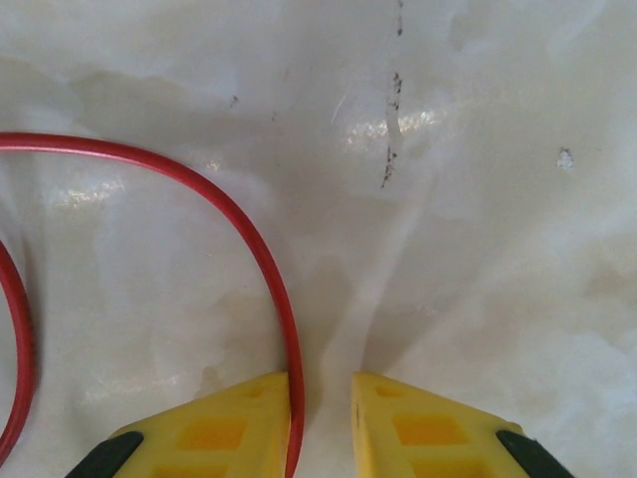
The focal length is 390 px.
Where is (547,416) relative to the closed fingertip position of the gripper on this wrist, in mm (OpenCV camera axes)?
(61, 11, 11)

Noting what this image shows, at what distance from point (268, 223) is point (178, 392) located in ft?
0.148

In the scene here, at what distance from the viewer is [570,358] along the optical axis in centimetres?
10.0

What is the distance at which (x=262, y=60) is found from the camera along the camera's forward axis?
7.3cm

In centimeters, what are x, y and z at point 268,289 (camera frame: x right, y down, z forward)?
(-1.1, 1.0, 8.6)

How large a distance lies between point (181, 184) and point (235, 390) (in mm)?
43

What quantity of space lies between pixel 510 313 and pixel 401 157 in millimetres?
47

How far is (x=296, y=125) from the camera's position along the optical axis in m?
0.077

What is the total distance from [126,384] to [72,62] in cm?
6.7

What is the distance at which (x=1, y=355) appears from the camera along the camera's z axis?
8.3 centimetres

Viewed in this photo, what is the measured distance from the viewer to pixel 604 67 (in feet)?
0.266

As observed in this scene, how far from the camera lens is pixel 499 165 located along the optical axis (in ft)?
0.276

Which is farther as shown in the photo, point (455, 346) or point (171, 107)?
point (455, 346)

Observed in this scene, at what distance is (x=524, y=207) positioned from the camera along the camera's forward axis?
87mm

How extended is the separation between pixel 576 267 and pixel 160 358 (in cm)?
9.9

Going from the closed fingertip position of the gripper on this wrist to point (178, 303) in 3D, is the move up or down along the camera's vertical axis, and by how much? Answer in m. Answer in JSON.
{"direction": "up", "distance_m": 0.022}

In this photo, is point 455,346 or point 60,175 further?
point 455,346

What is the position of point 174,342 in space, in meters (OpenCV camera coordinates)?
(-0.032, 0.022, 0.086)

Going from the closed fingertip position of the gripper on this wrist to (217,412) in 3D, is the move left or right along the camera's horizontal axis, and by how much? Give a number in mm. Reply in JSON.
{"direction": "left", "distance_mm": 19}

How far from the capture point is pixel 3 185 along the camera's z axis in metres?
0.074

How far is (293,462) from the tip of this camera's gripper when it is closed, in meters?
0.021

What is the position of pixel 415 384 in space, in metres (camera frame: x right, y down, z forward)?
(0.024, 0.035, 0.097)

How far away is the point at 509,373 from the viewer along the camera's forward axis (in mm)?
99

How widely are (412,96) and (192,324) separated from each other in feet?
0.219
